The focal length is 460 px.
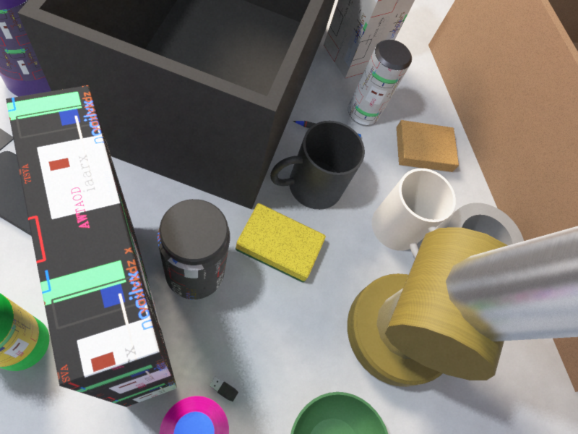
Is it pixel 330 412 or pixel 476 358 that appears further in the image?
pixel 330 412

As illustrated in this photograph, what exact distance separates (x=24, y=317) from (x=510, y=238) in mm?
599

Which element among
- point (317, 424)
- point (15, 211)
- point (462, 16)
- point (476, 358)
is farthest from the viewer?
point (462, 16)

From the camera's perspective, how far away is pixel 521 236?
0.642 metres

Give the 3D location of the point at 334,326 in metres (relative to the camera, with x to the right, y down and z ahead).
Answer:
(0.059, 0.140, 0.592)

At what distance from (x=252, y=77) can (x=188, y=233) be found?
0.362 meters

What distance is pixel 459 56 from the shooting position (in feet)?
2.484

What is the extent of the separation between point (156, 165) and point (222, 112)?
0.608ft

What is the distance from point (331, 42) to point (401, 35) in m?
0.155

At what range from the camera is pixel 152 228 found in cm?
60.2

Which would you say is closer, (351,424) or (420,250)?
(420,250)

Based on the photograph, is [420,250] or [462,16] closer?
[420,250]

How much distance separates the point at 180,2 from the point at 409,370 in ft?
2.180

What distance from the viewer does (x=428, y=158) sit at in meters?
0.702

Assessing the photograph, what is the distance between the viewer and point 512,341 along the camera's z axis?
24.67 inches

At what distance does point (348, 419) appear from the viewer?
54.2cm

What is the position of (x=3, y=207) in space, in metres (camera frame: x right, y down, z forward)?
(-0.352, -0.012, 0.572)

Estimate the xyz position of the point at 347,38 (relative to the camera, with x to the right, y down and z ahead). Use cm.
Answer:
(9.2, -27.7, 72.0)

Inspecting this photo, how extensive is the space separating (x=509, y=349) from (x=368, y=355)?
0.704 feet

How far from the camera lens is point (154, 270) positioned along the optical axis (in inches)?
22.85

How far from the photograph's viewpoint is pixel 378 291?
1.919 ft

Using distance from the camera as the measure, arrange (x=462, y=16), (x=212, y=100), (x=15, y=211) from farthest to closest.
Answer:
(x=462, y=16)
(x=15, y=211)
(x=212, y=100)

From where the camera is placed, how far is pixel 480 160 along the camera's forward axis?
73.9 cm
